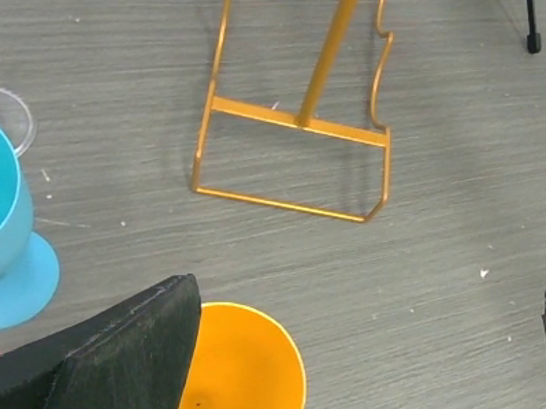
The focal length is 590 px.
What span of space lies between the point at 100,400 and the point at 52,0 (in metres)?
0.50

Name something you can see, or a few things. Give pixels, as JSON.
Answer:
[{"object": "wine glass rack", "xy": [348, 10]}]

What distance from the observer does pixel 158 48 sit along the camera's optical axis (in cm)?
54.1

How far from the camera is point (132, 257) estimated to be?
46.8 centimetres

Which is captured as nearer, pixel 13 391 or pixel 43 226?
pixel 13 391

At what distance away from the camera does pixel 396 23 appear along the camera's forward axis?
60.2 cm

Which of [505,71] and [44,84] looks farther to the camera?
[505,71]

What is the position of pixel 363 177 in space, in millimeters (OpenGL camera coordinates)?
(82, 25, -528)

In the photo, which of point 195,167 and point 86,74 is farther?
point 86,74

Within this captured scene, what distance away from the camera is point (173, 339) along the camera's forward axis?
136mm

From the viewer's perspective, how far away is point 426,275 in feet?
1.65

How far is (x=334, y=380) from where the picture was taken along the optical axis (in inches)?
17.97

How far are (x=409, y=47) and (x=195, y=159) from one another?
27.1 centimetres

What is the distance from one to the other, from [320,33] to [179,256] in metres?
0.26

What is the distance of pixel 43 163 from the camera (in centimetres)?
48.4

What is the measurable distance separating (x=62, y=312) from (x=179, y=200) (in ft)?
0.39

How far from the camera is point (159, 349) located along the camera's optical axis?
0.13m

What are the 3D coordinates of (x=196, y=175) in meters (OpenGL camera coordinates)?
(-0.057, 0.022, -0.481)
